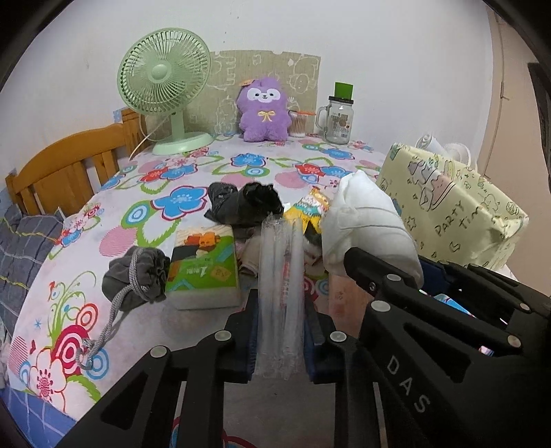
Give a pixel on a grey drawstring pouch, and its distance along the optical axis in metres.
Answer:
(138, 276), 0.127 metres

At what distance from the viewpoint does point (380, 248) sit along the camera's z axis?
0.10 meters

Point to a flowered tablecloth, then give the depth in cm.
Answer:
[154,213], 24.4 cm

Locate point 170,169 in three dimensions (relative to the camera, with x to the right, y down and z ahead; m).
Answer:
(-0.210, -0.141, 0.362)

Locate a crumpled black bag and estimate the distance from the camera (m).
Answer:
(245, 202), 0.158 m

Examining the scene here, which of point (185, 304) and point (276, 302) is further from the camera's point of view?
point (185, 304)

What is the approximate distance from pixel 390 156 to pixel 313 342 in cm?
21.7

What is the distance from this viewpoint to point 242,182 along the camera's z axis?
1.029 ft

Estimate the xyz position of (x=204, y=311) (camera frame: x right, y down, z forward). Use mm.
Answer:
(-55, 53, 147)

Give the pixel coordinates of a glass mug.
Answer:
[339,120]

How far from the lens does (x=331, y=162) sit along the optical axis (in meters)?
0.41

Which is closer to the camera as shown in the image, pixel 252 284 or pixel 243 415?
pixel 243 415

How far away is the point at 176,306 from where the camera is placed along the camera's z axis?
0.14 m

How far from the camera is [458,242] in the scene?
12.5 centimetres

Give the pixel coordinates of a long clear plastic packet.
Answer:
(281, 276)

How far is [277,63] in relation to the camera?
478mm

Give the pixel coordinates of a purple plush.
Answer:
(264, 110)

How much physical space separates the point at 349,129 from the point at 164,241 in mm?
549

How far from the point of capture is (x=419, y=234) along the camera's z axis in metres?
0.17

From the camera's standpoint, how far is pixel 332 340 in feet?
0.23

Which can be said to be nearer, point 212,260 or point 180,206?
point 212,260

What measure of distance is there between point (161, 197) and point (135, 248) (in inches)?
5.96
